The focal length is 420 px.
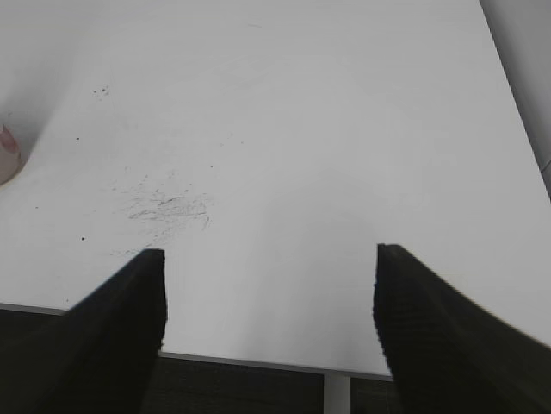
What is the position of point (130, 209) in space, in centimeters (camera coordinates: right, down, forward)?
(-14.1, 1.7, 40.5)

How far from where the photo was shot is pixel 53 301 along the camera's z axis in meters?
0.351

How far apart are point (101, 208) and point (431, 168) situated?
0.335 meters

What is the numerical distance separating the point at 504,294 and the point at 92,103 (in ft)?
1.517

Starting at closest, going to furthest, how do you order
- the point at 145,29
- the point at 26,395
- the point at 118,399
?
the point at 26,395 < the point at 118,399 < the point at 145,29

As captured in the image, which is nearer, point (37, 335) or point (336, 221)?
point (37, 335)

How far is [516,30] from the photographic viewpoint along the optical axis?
59.1 centimetres

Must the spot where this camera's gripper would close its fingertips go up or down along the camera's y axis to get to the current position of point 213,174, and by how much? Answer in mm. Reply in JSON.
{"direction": "up", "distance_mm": 42}

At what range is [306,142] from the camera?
18.14 inches

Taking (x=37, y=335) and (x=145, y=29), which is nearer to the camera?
(x=37, y=335)

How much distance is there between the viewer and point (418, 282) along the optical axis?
9.5 centimetres

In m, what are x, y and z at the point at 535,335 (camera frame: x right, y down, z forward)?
(0.212, 0.118, 0.350)

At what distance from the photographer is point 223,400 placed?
1112 mm

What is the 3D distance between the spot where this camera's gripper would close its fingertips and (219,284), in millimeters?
255

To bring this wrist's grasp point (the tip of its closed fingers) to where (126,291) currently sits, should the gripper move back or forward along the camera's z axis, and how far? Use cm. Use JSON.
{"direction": "back", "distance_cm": 2.9}

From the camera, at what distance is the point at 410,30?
0.584m

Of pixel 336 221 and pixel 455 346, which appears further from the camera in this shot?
pixel 336 221

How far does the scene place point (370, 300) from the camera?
0.361 meters

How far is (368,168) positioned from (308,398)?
0.881 m

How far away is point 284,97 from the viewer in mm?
500

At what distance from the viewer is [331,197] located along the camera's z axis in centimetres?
42.0

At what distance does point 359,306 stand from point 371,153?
17.2 centimetres

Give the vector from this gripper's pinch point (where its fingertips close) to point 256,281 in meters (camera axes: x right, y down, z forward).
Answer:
(-0.018, 0.053, 0.246)

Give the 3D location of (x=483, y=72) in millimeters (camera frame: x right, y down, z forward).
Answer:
(260, -150, 538)

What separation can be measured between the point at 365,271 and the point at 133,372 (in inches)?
11.97

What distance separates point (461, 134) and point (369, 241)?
0.182 meters

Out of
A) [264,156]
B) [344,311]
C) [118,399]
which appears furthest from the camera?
[264,156]
